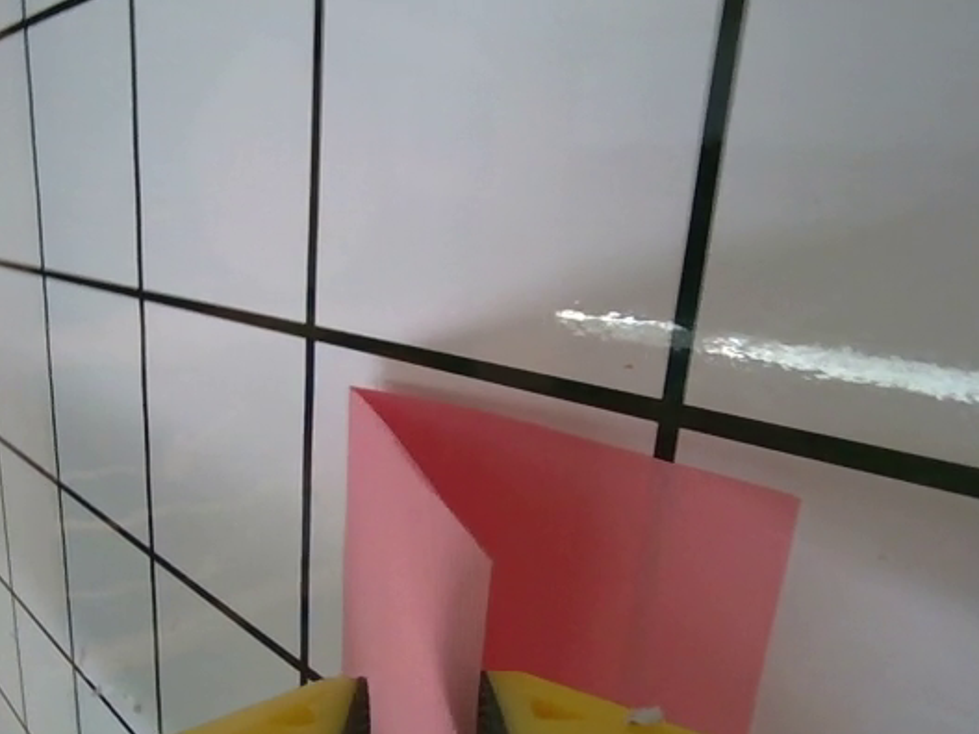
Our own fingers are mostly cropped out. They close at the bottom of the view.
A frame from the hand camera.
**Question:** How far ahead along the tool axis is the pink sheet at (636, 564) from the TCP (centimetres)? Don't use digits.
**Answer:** Four centimetres.

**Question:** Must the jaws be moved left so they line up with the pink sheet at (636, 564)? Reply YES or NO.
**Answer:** NO.

